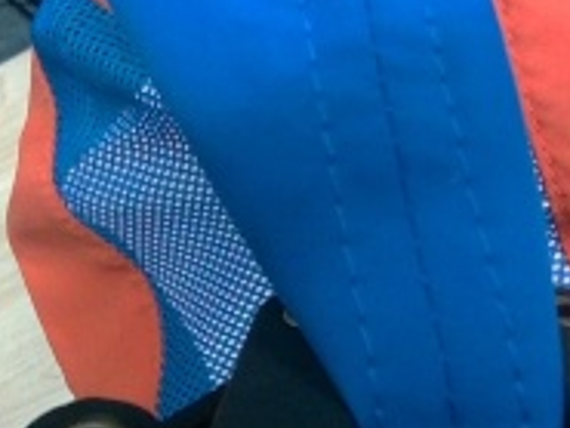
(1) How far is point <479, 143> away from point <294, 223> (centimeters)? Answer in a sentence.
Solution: Measured point to point, point <479, 143> and point <294, 223> are 2.1 cm apart.
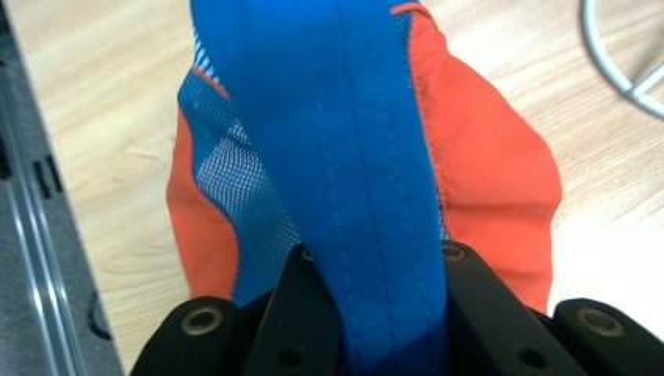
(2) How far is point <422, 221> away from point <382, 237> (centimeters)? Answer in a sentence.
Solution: Measured point to point, point <422, 221> and point <382, 237> are 0.8 cm apart.
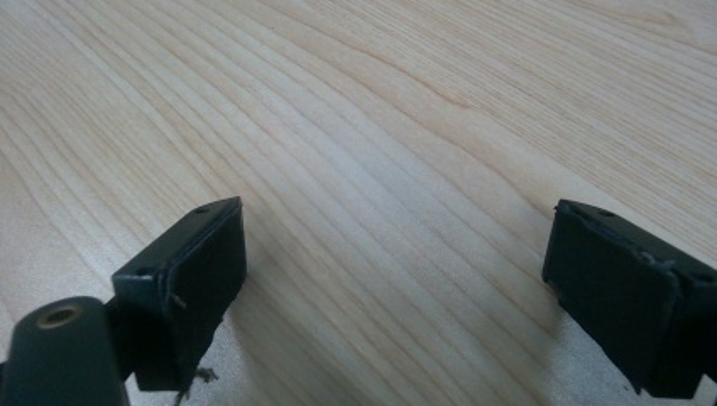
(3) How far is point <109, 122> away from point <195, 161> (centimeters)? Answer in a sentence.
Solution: Measured point to point, point <109, 122> and point <195, 161> are 3.8 cm apart.
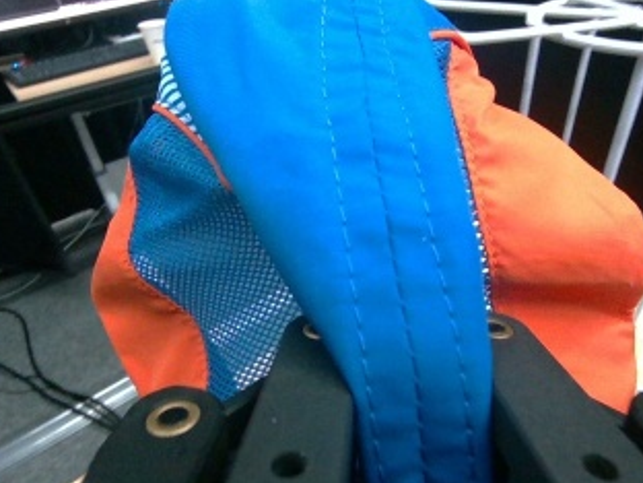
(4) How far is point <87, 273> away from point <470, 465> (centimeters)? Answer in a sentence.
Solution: Measured point to point, point <87, 273> and point <470, 465> are 189.6 cm apart.
